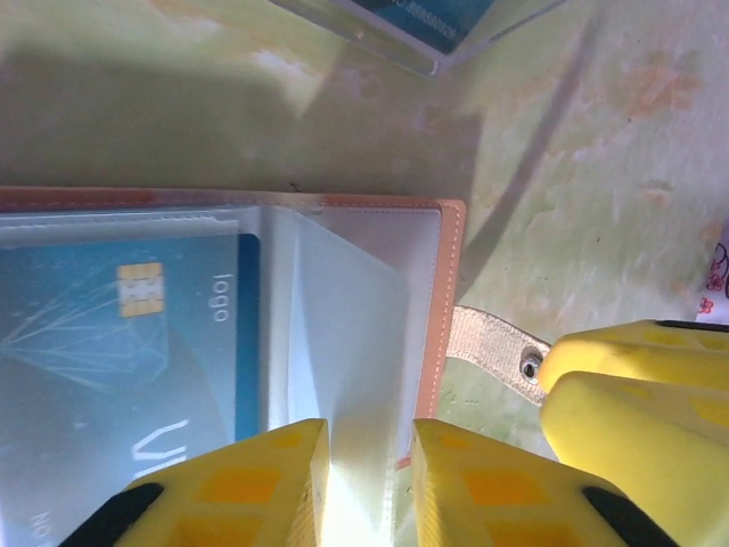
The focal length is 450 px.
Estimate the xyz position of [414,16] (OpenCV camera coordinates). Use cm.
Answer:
(1.3, -7.0, 12.1)

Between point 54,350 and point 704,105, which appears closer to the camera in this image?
point 54,350

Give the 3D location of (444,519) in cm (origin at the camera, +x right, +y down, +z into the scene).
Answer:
(1.1, 3.4, 6.2)

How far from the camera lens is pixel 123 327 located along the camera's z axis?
0.295 ft

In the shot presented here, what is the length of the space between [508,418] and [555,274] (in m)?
0.086

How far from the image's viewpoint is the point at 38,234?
0.078 m

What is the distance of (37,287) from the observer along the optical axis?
3.13 inches

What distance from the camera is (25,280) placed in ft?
0.257

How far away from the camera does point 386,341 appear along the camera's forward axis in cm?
8.9

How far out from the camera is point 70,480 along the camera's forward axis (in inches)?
3.58

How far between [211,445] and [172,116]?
0.077 metres

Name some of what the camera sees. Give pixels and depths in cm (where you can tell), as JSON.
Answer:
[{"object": "snap strap", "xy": [490, 348], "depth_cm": 16.8}, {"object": "clear sleeve page", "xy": [343, 331]}]

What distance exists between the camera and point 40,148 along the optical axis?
8.5 centimetres

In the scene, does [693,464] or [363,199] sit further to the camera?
[363,199]

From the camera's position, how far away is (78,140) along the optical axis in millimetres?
89

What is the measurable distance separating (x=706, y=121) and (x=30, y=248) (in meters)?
0.461

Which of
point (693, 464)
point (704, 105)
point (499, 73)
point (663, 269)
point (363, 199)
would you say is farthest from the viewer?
point (663, 269)

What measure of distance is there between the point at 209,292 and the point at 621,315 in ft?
1.101
